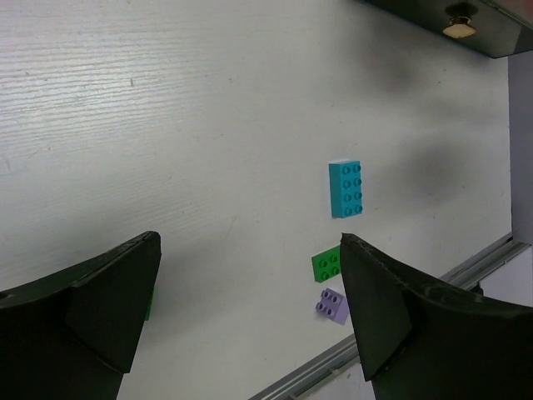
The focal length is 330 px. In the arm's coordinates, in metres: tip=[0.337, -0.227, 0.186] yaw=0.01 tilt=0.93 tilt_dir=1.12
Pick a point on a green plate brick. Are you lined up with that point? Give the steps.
Green plate brick: pixel (326, 262)
Going straight down, the gripper lands at: (159, 208)
Error right in the image ~ 0.190 m
Error up in the image ~ -0.072 m
Image right, in the arm's axes = (cos(yaw), sin(yaw)) = (cos(0.01), sin(0.01)) = (1.000, 0.010)
Image up, in the arm's axes = (-sin(yaw), cos(yaw)) = (-0.010, 1.000)
Move = error right * image right + error up * image up = 0.190 * (1.000, 0.010) + (-0.072) * (-0.010, 1.000) = (0.191, -0.070) m
New position = tip + move = (0.337, -0.227) + (0.191, -0.070) = (0.528, -0.297) m
Length of the move = sqrt(0.191**2 + (-0.070)**2) = 0.203 m
Lined up (within 0.02 m)? 0.203 >= 0.02, so no
